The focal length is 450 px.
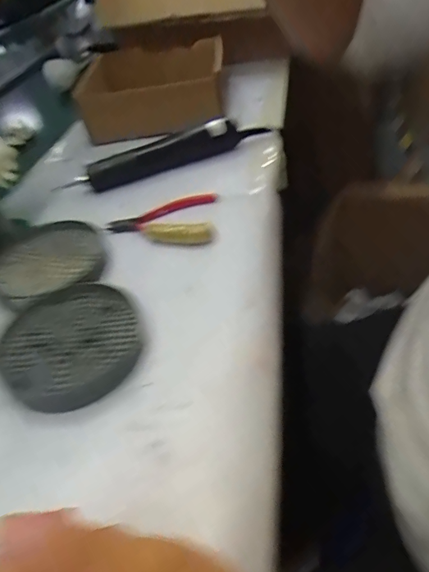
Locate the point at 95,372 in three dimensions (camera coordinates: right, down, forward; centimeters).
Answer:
(-8.6, 6.2, 32.3)

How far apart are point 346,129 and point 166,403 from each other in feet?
2.454

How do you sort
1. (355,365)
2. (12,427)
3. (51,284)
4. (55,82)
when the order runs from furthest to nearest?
(55,82) → (355,365) → (51,284) → (12,427)

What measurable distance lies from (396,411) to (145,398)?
201mm

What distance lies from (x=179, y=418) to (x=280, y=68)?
78.0 centimetres

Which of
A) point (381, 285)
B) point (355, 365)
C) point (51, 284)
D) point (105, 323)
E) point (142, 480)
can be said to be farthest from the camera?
point (381, 285)

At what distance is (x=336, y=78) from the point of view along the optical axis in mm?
807

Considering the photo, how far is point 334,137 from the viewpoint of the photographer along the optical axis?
2.812 ft

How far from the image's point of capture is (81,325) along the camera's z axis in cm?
36.0

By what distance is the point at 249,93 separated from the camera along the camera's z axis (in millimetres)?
824

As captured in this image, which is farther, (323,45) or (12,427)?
(323,45)

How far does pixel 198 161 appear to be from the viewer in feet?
1.873

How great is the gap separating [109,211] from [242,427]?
34.8 cm

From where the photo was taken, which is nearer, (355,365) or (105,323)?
(105,323)

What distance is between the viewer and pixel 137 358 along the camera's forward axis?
1.108 ft

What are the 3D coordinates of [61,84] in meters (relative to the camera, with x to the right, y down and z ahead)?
(-0.307, -0.405, 0.896)

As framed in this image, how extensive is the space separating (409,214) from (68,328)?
115.0cm

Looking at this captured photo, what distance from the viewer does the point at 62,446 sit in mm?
293

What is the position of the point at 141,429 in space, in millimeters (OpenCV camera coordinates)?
(-47, 93, 291)

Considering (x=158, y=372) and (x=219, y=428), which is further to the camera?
(x=158, y=372)

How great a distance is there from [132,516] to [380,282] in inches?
46.68

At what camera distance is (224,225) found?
450 mm

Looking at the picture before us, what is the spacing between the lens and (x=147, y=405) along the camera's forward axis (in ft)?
0.999
